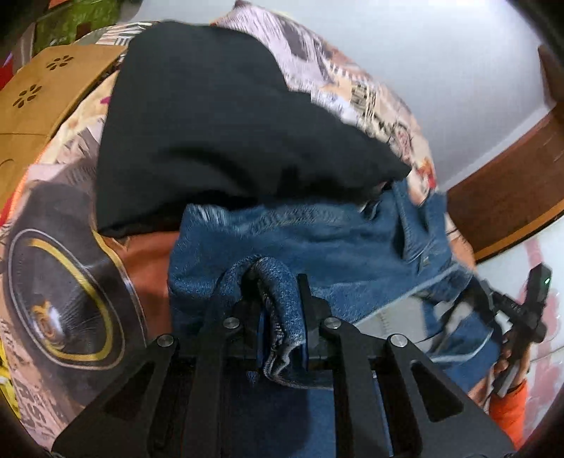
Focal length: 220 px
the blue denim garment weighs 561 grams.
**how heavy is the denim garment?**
561 grams

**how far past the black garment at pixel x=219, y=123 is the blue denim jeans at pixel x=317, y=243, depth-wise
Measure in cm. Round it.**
7 cm

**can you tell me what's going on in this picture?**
a black gripper is pinching a blue denim garment beside a folded black cloth on a patterned fabric, with a hand holding another black device off to the right.

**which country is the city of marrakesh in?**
marrakesh is in morocco.

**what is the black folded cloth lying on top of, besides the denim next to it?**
it's lying on a colourful patterned fabric.

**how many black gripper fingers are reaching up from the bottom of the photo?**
there are two black gripper fingers.

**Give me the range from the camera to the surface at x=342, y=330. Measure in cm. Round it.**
7 cm

